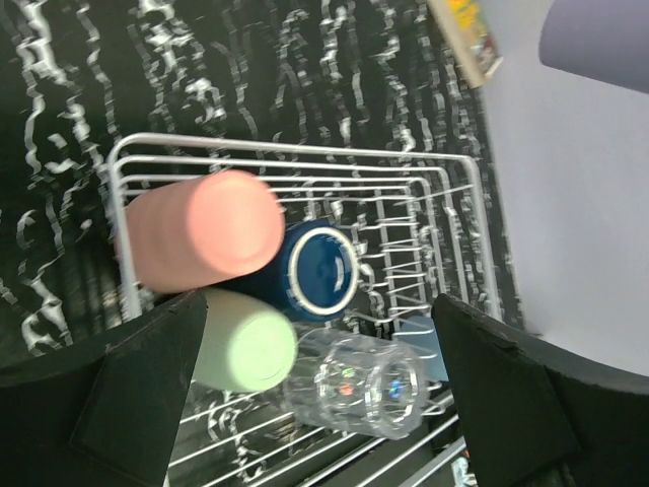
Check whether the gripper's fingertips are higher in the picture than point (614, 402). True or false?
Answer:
True.
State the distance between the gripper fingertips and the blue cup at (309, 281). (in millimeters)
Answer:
163 mm.
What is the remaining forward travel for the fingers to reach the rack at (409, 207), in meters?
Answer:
0.332 m.
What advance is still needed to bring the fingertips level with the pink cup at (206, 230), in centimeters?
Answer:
6.3 cm.
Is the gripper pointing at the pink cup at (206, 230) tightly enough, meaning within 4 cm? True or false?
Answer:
False.
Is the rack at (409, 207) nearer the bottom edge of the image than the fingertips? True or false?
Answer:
False.
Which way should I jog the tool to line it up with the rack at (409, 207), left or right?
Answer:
Right.
